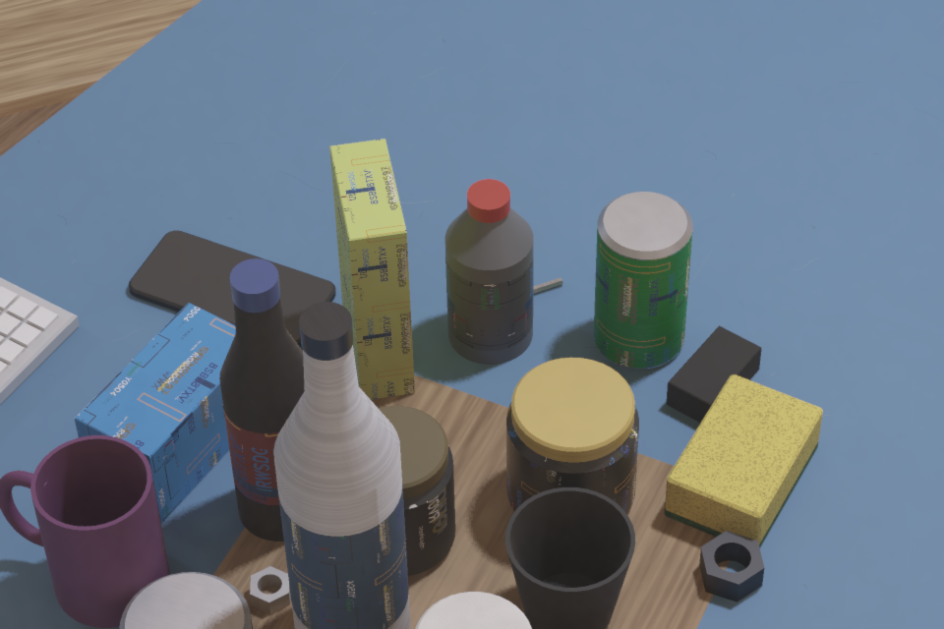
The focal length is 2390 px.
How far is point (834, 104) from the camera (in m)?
1.907
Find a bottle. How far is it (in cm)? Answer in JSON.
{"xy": [490, 277], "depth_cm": 165.9}
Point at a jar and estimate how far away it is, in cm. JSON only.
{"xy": [572, 431], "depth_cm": 155.7}
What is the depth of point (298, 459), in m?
1.408
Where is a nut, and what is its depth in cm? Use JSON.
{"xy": [265, 581], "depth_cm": 159.2}
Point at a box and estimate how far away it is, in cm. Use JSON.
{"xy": [711, 371], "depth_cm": 168.5}
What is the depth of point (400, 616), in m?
1.532
